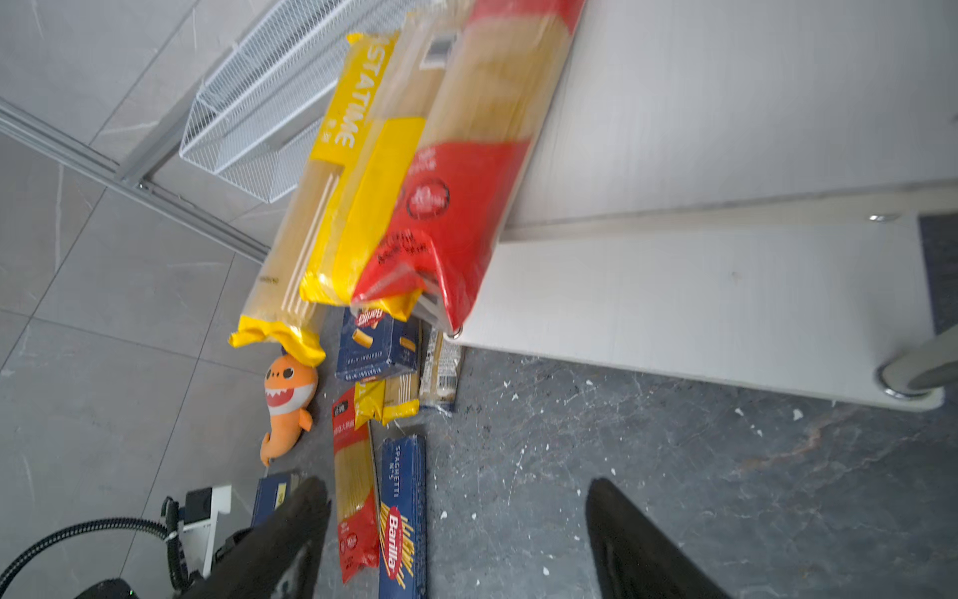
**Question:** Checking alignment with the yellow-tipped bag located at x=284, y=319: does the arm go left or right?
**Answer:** Left

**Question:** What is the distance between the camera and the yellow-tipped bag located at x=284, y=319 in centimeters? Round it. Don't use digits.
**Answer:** Twenty-four centimetres

